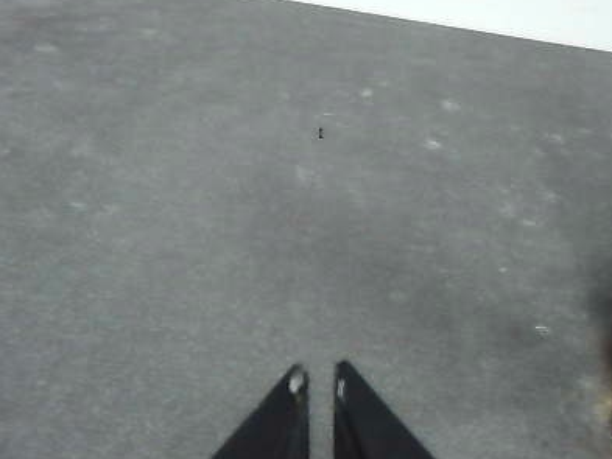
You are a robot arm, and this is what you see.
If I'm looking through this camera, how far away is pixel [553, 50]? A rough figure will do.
I'd estimate 0.69 m.
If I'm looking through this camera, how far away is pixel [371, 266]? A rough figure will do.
I'd estimate 0.36 m.
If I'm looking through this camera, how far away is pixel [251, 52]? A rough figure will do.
I'd estimate 0.58 m.
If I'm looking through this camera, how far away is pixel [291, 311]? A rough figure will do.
I'd estimate 0.33 m.
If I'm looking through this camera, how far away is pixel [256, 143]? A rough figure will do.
I'd estimate 0.45 m.
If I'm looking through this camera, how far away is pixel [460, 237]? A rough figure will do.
I'd estimate 0.39 m.
